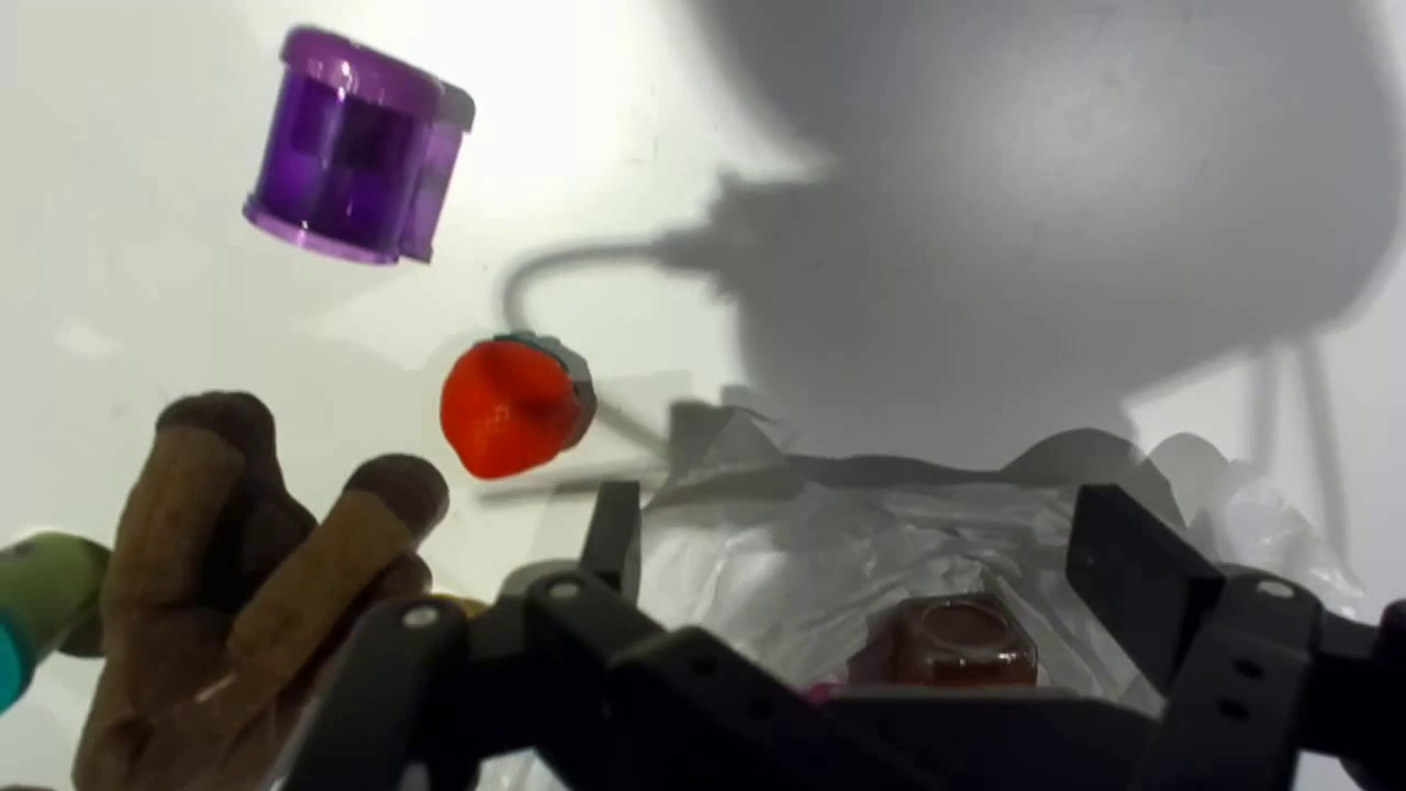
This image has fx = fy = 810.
Width-wise, the purple container comes in at 57 mm.
Seen from the camera, the purple container lies at a depth of 235 mm.
From the viewpoint of this photo, the red strawberry toy is 261 mm away.
